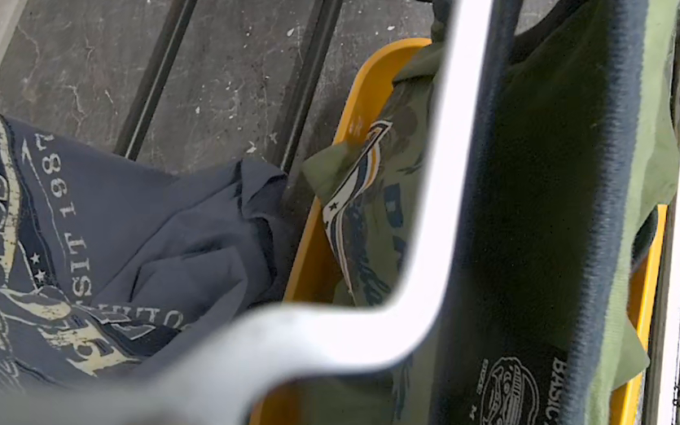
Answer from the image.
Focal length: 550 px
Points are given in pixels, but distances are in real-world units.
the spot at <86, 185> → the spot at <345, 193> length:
21.0 cm
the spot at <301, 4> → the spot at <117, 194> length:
26.8 cm
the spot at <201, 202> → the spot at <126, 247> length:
7.5 cm
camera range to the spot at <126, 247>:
45.2 cm
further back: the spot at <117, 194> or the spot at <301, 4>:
The spot at <301, 4>
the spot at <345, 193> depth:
36.3 cm
